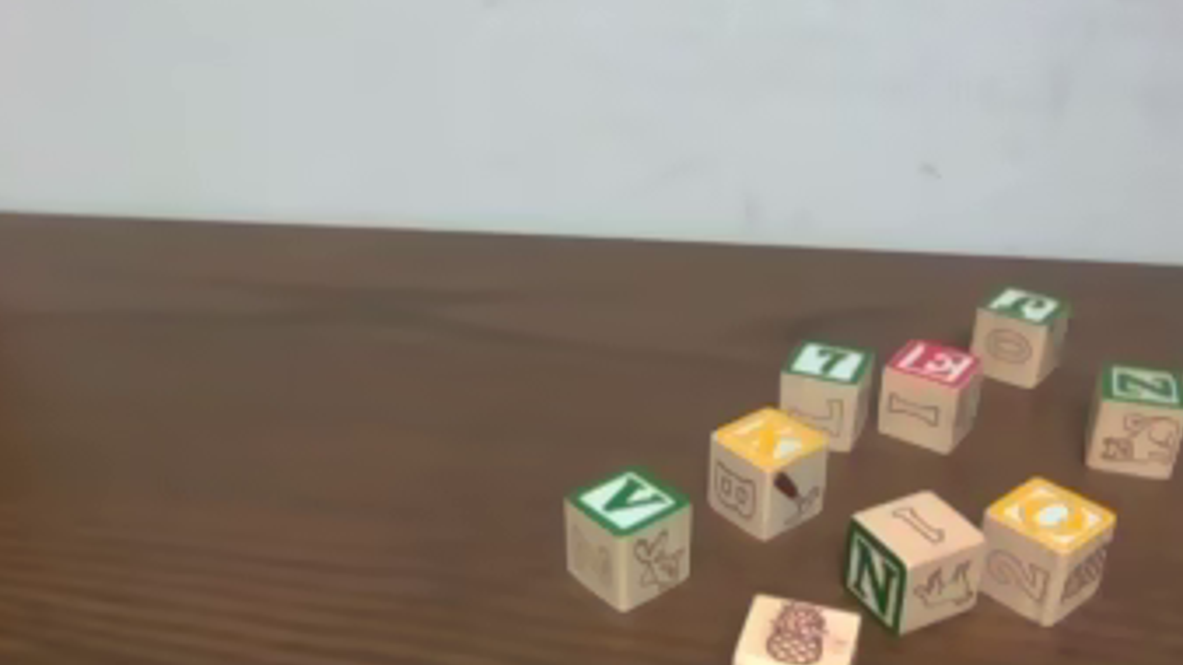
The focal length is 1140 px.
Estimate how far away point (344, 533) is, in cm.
40.5
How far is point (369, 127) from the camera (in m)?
0.625
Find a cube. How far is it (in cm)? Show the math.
Location: (915, 544)
Edges: (849, 583), (982, 539)
Apparent span = √((982 − 849)² + (583 − 539)²) = 140 px
Actual span ≈ 4.3 cm
Distance = focal length × actual span / apparent span = 1140 × 4.3 / 140 = 35.0 cm
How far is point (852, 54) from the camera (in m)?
0.556
